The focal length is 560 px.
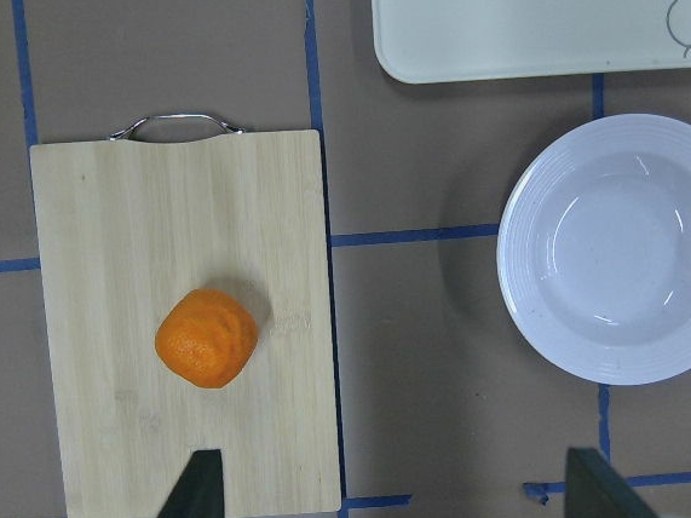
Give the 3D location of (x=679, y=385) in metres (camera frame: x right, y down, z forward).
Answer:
(0.302, 0.114, 0.503)

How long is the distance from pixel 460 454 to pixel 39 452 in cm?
37.3

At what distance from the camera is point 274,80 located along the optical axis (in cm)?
46.9

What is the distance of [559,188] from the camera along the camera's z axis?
1.507 ft

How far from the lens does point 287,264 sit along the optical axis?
1.548 feet

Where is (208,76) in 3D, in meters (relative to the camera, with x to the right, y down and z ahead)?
(-0.114, -0.152, 0.468)

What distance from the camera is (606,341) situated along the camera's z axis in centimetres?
47.7

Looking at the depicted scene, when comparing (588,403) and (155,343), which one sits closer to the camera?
(155,343)

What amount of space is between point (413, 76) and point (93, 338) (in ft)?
1.14

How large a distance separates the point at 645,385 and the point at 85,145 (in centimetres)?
52.7

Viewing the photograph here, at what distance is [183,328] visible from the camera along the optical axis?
1.409 feet

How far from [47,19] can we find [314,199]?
0.869 feet

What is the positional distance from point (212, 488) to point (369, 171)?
369 mm

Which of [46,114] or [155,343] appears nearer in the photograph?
[155,343]

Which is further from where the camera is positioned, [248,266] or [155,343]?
[248,266]

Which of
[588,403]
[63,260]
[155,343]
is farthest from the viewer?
[588,403]

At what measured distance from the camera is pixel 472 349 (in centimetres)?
49.4

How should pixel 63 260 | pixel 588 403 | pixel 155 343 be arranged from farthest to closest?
pixel 588 403
pixel 63 260
pixel 155 343

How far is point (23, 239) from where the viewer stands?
0.48 metres

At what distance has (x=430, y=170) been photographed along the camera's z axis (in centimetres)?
47.8

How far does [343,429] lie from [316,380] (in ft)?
0.18

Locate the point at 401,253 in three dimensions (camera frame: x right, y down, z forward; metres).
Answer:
(0.048, -0.005, 0.485)

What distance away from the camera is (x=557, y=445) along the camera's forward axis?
1.655 feet
